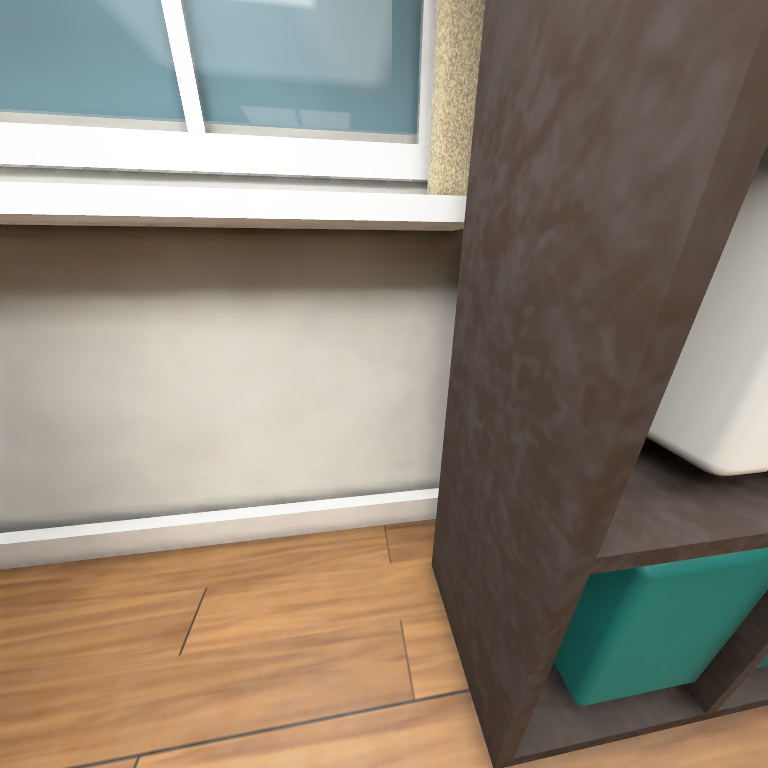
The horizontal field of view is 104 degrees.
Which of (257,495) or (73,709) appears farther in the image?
(257,495)

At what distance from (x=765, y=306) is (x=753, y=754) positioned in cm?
79.0

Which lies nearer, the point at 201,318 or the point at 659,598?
the point at 659,598

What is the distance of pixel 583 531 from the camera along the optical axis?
0.906 ft

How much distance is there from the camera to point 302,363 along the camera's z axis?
2.526 feet

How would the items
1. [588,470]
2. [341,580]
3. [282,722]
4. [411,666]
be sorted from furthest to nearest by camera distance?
[341,580] → [411,666] → [282,722] → [588,470]

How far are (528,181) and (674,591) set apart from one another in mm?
564

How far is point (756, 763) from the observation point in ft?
1.630

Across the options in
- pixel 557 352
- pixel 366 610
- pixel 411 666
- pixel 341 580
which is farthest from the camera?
pixel 341 580

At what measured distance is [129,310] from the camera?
66.6 centimetres

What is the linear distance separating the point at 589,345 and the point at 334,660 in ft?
2.530

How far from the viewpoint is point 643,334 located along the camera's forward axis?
20.8 cm

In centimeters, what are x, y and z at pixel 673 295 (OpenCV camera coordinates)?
(18.9, -5.8, 19.3)

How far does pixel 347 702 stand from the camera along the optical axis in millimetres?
564

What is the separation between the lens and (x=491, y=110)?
38.9cm

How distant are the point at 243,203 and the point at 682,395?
2.183 feet

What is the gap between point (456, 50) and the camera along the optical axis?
19.52 inches

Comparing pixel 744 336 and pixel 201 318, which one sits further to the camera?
pixel 201 318

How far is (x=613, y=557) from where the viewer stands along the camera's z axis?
11.80 inches

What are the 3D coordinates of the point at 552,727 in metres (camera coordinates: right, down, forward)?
(0.293, 0.598, 0.514)

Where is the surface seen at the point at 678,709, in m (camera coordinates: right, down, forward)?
(0.533, 0.589, 0.535)

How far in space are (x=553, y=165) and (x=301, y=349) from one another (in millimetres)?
614

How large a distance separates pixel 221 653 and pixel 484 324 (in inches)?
33.64
